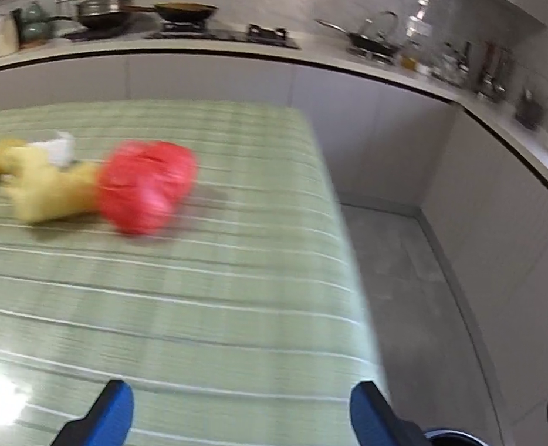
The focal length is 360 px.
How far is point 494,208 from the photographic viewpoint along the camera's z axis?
1.32 m

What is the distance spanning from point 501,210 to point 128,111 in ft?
4.55

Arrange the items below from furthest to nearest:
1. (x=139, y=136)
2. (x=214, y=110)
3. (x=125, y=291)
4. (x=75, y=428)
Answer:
(x=214, y=110), (x=139, y=136), (x=125, y=291), (x=75, y=428)

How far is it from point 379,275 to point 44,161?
1.52 metres

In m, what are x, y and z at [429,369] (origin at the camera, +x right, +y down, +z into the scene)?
(0.620, 0.535, 1.215)

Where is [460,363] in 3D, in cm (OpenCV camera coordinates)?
(79.2, 53.5, 126.1)

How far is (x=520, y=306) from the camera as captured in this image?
109.2 centimetres

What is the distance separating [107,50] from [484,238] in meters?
1.86

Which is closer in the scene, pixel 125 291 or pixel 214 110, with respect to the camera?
pixel 125 291

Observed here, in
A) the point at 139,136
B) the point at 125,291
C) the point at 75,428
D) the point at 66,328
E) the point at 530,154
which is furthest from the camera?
the point at 530,154

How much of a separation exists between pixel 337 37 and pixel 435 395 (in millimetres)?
1882

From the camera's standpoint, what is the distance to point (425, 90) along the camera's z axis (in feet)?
5.23

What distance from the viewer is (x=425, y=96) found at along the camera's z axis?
5.239ft

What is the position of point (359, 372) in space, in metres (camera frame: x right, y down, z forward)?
(0.060, 0.098, 0.221)

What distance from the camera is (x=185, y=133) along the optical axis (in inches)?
18.57

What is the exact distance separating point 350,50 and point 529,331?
1.58 meters

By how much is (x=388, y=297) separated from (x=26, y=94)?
6.645ft

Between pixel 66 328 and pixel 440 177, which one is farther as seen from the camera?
pixel 440 177

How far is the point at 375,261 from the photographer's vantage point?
166.5 cm

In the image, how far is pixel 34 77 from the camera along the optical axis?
1.42 metres

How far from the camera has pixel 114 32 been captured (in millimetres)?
1542

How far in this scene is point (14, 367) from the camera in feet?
0.57

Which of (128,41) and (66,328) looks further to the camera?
(128,41)
